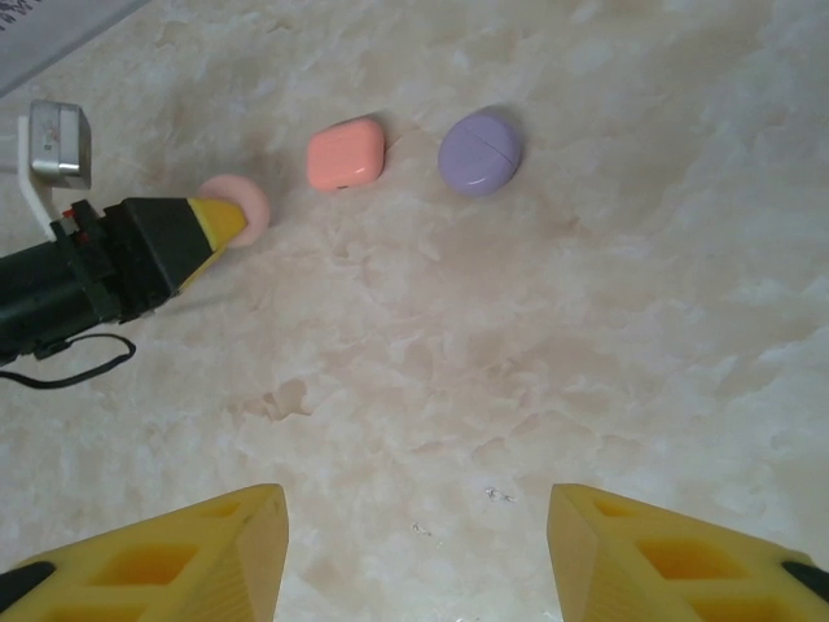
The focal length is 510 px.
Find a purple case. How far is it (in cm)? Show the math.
Location: (479, 156)
Opposite edges: (449, 185), (509, 124)
Span in pixels = √((509 − 449)² + (185 − 124)²) = 86 px
Actual span ≈ 4.8 cm
Depth = focal length × actual span / span in pixels = 510 × 4.8 / 86 = 28.5 cm
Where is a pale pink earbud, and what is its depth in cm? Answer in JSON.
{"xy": [235, 188], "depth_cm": 34.2}
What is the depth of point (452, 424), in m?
0.295
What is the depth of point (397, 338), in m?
0.322
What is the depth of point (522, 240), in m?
0.294
